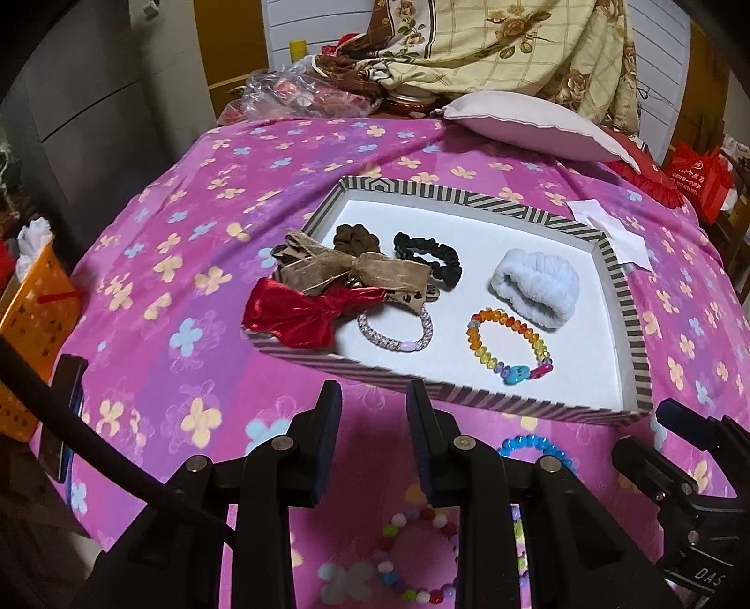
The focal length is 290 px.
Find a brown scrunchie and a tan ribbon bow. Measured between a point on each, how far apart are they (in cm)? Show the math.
Brown scrunchie: at (355, 240), depth ≈ 26.0 cm
Tan ribbon bow: at (316, 265), depth ≈ 21.5 cm
Gap across the image ≈ 4.1 cm
Depth gap = 26.0 - 21.5 = 4.5 cm
Distance = √(gap across the image² + depth gap²) = √(4.1² + 4.5²) = 6.1 cm
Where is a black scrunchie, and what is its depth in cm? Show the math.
Location: (404, 246)
Edge pixels: (396, 235), (461, 274)
Span in the image = √((461 - 396)² + (274 - 235)²) = 76 px
True span ≈ 7.0 cm
Depth = focal length × true span / span in the image = 290 × 7.0 / 76 = 26.7 cm
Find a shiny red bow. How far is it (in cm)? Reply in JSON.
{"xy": [300, 320], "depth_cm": 19.2}
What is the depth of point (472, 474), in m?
0.064
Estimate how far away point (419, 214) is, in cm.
31.9
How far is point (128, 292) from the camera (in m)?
0.252
